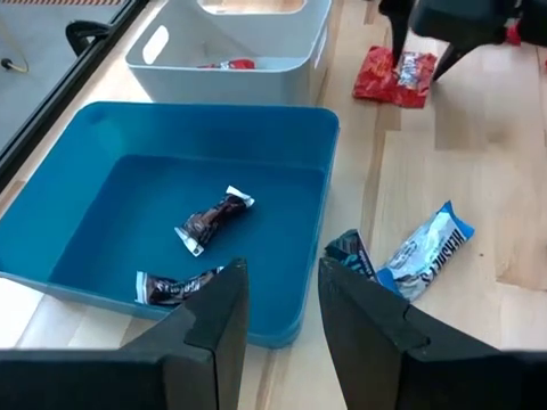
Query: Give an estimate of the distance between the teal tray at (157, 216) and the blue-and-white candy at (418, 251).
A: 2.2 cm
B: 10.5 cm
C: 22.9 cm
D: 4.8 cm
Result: C
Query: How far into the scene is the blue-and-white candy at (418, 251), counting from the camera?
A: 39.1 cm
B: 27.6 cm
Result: B
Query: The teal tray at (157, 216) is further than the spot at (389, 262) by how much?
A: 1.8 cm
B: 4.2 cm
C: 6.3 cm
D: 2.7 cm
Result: C
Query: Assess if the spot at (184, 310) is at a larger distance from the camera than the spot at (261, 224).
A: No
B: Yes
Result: A
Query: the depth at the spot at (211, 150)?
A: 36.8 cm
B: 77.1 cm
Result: A
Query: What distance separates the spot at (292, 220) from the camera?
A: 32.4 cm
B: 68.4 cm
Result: A
